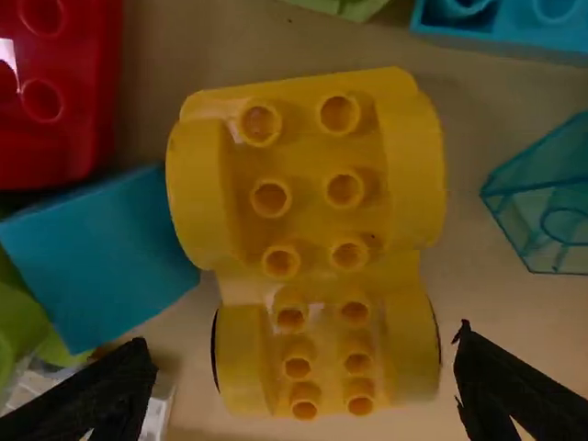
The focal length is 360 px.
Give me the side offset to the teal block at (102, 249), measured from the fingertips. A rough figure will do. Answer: Left 0.05 m.
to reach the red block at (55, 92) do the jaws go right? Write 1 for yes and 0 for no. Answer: 0
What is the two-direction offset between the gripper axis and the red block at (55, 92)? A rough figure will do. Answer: Left 0.05 m and up 0.06 m.
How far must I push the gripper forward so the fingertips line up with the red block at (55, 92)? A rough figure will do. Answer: Approx. 0.01 m.
